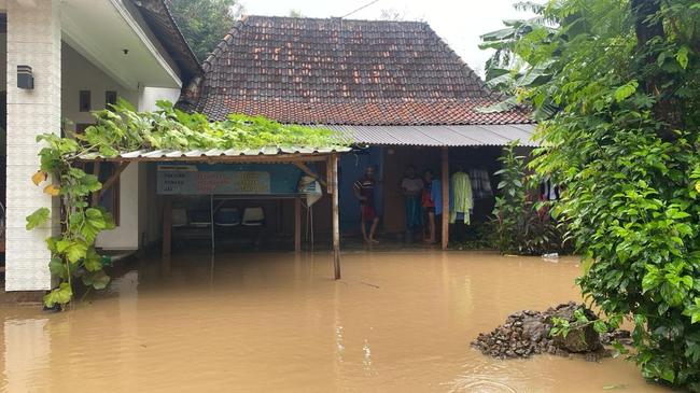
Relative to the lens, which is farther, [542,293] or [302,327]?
[542,293]

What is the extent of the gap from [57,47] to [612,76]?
5.40 m

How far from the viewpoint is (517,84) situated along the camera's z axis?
9.55 meters

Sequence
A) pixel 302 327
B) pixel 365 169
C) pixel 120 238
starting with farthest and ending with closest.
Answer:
pixel 365 169, pixel 120 238, pixel 302 327

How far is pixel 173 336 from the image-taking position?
5.02 meters

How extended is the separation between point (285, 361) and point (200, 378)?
2.19 feet

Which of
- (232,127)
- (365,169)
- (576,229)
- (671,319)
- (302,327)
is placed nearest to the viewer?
(671,319)

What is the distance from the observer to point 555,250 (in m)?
10.6

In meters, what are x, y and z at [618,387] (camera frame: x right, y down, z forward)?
(1.77, 1.26, 3.75)

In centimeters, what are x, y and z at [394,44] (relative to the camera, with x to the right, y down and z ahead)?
(113, -385, 1440)

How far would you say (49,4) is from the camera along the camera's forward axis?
590 centimetres

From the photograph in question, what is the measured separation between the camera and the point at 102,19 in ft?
22.4

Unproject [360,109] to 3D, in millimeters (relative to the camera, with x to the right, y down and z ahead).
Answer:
(219, -1870, 12172)

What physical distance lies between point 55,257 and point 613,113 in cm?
547

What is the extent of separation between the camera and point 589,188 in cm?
404

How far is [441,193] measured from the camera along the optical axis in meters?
11.5

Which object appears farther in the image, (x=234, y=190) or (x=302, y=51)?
(x=302, y=51)

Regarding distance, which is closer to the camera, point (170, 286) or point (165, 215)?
point (170, 286)

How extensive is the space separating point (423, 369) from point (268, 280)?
4050mm

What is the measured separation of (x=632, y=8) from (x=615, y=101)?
2.17 ft

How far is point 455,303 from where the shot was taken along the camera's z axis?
6.48 m

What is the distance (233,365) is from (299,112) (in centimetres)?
807

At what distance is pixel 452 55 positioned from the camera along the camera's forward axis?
46.3 ft
